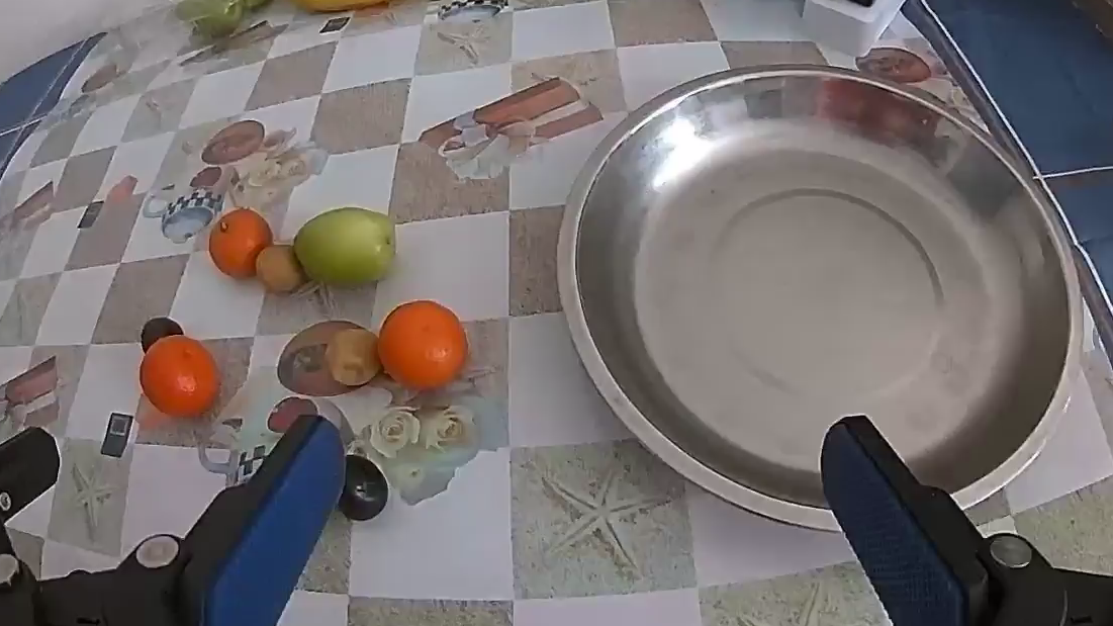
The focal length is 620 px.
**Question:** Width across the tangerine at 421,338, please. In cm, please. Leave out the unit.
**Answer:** 3.7

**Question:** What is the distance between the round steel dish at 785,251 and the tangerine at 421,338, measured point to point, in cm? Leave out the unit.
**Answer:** 16.8

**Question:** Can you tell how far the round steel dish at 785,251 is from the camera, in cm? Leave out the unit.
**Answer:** 28.0

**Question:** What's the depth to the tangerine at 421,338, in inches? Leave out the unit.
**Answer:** 9.4

